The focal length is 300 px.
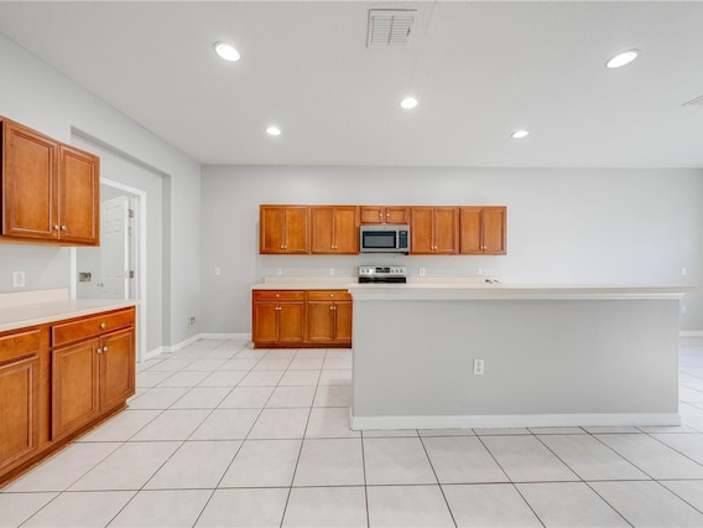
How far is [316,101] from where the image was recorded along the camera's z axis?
292 cm

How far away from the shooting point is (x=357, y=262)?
500cm

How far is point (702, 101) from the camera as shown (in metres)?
2.88

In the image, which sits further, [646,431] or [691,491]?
[646,431]

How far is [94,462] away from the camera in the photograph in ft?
6.28

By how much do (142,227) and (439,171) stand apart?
14.6ft

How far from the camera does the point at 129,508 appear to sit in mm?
1559

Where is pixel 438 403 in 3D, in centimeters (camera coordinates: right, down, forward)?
(67, 107, 230)

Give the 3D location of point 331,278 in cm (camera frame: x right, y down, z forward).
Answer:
(-34, 24, 498)

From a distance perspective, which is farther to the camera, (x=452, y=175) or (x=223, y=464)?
(x=452, y=175)

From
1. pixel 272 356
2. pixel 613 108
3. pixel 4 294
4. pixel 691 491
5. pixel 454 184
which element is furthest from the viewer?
pixel 454 184

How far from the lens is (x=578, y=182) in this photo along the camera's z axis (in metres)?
5.03

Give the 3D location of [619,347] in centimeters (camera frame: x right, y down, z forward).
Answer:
(208, 65, 231)

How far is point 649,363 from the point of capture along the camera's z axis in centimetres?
231

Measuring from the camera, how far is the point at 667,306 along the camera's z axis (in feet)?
7.51

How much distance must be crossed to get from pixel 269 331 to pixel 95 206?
100 inches

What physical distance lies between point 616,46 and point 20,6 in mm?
3988

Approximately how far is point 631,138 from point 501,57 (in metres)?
2.80

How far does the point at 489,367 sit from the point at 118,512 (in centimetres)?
243

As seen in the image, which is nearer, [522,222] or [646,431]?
[646,431]

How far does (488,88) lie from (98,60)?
3.23 m

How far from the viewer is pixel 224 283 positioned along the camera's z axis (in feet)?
16.2

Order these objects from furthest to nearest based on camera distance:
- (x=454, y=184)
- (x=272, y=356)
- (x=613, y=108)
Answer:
(x=454, y=184), (x=272, y=356), (x=613, y=108)
